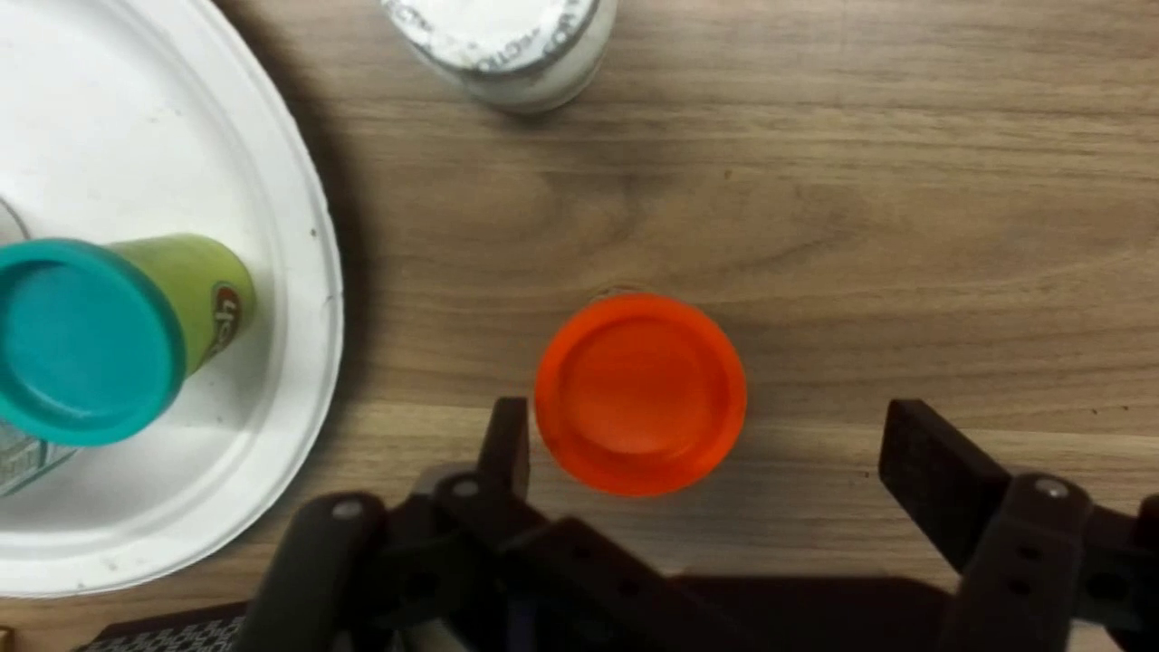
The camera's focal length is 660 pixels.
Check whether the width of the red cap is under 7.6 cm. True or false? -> True
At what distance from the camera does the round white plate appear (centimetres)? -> Roughly 19.4 cm from the viewpoint.
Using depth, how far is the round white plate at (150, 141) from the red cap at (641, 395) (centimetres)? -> Looks like 16.0 cm.
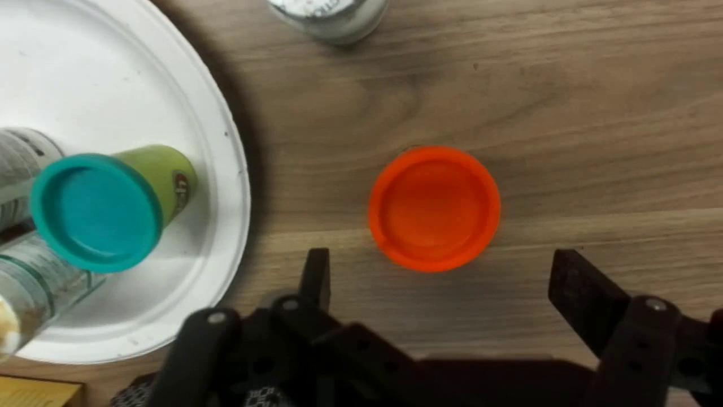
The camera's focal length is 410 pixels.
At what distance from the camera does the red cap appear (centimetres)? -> Roughly 16.6 cm from the viewpoint.
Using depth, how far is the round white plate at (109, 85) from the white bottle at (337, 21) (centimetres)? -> Looks like 14.1 cm.
